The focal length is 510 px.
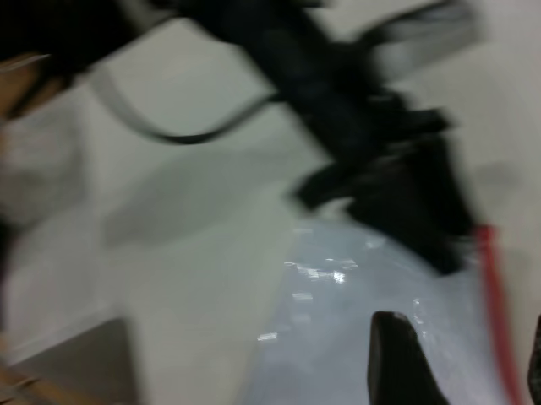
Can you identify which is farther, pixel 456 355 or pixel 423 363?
pixel 456 355

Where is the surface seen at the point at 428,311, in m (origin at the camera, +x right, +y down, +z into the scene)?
(0.127, 0.082, 0.405)

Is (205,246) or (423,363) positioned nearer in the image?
(423,363)

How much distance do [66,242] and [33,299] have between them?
0.08 metres

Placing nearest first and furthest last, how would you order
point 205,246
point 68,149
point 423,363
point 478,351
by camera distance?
point 423,363
point 478,351
point 205,246
point 68,149

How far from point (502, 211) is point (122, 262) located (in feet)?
1.26

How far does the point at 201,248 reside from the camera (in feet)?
1.75

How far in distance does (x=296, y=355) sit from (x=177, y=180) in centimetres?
25.8

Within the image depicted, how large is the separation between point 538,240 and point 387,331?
34.4cm

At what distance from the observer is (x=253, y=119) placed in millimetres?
591

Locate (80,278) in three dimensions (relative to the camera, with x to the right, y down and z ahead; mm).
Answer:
(-216, 84, 605)

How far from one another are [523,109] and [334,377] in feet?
0.94

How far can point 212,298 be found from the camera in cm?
49.6

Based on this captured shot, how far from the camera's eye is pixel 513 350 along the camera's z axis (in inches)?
14.44

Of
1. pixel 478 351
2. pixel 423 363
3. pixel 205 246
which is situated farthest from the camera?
pixel 205 246

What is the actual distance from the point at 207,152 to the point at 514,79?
323 mm

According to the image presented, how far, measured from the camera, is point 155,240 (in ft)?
1.85

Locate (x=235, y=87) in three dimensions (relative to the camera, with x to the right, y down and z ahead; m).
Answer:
(-0.037, -0.147, 0.633)

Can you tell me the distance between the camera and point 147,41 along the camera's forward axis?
0.77 meters

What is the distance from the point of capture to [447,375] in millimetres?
378

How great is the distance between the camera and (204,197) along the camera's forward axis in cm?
56.4

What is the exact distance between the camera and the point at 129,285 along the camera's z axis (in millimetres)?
545

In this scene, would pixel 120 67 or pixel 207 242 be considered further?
pixel 120 67
